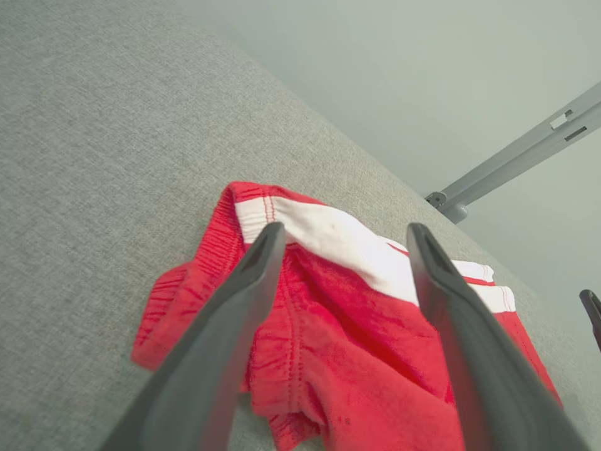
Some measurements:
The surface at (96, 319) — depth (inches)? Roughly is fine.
5 in
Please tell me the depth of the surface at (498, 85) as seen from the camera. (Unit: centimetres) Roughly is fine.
45 cm
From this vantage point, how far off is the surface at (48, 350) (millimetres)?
128 mm
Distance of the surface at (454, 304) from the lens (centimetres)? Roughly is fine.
7 cm
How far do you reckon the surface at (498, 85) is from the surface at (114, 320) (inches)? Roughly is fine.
22 in
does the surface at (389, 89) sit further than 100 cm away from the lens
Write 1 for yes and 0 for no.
0
